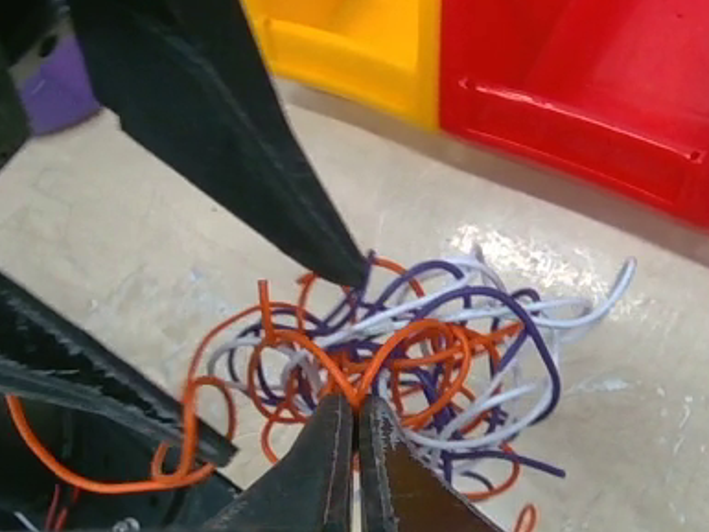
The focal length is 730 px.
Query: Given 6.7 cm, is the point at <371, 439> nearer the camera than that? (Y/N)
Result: N
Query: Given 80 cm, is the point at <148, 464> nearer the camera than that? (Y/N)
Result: Y
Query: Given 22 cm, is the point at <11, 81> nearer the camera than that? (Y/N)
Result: Y
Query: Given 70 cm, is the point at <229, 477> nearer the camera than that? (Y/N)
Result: Y
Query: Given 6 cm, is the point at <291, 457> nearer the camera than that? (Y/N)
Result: N
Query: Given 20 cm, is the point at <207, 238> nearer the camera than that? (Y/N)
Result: N
